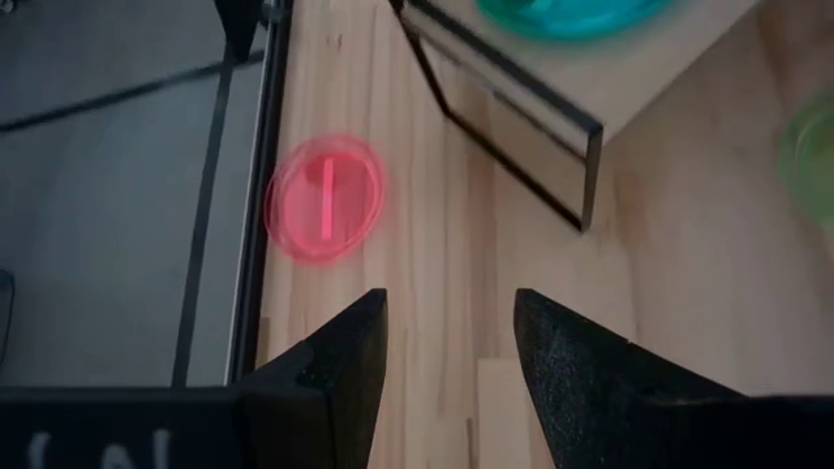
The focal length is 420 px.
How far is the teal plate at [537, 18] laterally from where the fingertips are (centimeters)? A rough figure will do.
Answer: 7 cm right
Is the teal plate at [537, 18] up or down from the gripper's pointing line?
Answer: up
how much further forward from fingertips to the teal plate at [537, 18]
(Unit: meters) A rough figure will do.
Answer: 0.23 m
